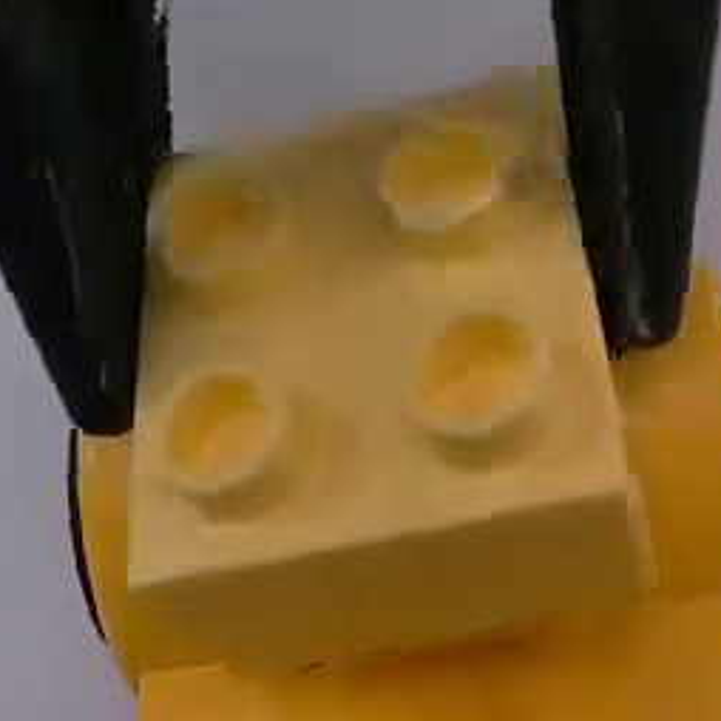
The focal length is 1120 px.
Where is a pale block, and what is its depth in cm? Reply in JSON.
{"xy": [378, 387], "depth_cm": 7.2}
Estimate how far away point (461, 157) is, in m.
0.08
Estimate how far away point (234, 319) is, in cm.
7.6
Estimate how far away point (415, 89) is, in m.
0.16
